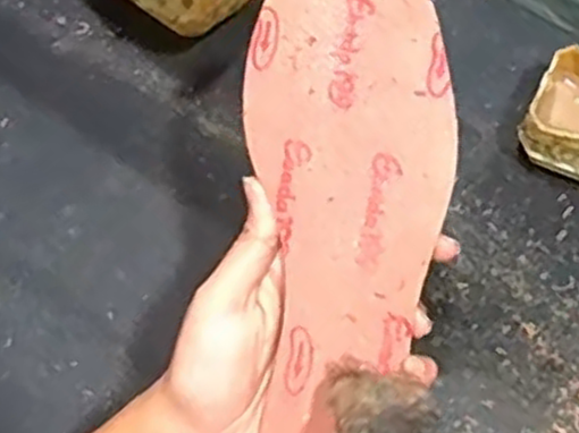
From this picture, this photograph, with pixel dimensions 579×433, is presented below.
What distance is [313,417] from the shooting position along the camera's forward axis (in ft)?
1.138

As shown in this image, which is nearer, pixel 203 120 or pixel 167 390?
pixel 167 390

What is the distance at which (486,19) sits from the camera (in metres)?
0.537

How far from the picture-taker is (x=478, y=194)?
1.655 ft

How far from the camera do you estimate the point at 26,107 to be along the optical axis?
532mm

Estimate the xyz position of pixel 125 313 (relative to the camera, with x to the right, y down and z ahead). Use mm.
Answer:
(-88, 52, 465)

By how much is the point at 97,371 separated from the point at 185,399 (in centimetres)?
13.3

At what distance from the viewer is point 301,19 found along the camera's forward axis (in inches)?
13.72

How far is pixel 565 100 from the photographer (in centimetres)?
49.4

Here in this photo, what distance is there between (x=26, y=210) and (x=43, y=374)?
0.097 metres

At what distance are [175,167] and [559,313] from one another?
0.245 m

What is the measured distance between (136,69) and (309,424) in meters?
0.312

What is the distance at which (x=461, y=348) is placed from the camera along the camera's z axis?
1.519 ft

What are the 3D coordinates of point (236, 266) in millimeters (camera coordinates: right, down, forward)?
(-21, 20, 343)

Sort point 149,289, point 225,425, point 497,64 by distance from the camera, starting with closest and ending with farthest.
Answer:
point 225,425 → point 149,289 → point 497,64

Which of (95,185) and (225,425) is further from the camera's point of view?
(95,185)

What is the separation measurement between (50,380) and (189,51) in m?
0.235

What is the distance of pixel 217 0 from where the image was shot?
501 millimetres

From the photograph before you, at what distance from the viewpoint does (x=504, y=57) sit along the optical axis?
0.528 metres

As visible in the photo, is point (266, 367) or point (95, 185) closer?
point (266, 367)

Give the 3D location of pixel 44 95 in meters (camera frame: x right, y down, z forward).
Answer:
(-0.155, -0.078, 0.541)

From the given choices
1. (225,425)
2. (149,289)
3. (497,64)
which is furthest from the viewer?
(497,64)

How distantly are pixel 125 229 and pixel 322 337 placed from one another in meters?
0.178
